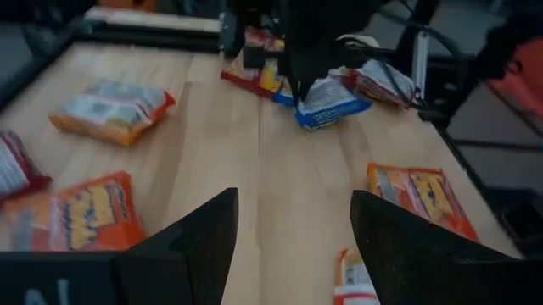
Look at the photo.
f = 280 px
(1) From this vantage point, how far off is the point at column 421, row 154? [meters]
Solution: 0.464 meters
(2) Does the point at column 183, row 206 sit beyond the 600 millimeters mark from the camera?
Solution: No
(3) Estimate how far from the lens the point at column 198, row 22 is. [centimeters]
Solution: 68.1 centimeters
